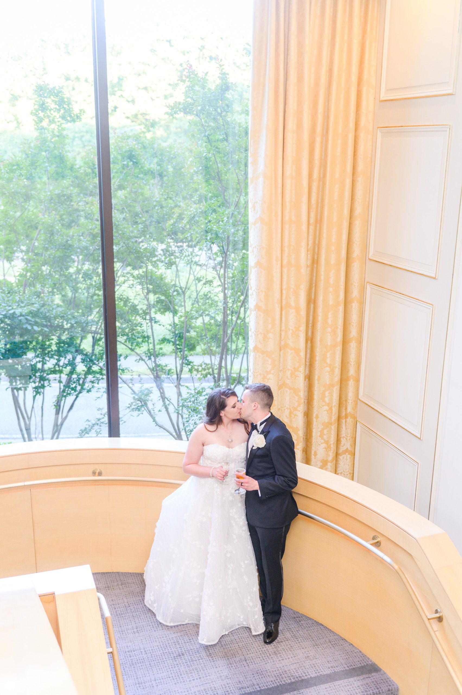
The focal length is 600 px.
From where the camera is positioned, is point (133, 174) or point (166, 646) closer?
point (166, 646)

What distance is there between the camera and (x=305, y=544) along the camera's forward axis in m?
3.74

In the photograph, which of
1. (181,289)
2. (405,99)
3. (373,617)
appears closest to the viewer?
(373,617)

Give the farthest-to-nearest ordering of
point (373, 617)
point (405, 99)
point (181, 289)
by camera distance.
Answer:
1. point (181, 289)
2. point (405, 99)
3. point (373, 617)

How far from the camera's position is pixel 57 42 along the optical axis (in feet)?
13.6

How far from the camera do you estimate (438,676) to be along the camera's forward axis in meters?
2.90

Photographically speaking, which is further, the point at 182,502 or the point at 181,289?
the point at 181,289

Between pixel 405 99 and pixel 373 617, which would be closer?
pixel 373 617

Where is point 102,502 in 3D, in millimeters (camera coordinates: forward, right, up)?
(4184, -902, -1084)

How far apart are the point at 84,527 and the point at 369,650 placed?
203 cm

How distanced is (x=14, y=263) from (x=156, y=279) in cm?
104

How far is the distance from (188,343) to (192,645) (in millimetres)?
2195

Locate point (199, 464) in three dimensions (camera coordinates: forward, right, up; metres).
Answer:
(3.73, -0.20, -0.73)

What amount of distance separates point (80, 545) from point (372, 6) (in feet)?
14.2

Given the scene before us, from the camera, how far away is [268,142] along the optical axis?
4234 millimetres

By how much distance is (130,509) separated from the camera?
4199 millimetres

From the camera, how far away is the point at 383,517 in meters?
3.24

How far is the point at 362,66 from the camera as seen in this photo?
431cm

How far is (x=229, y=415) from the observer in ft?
11.9

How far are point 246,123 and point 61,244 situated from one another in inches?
65.5

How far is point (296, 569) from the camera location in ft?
12.6

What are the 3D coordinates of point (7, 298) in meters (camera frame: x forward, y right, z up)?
(4.40, -1.65, 0.36)

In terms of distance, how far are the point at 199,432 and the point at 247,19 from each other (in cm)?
305
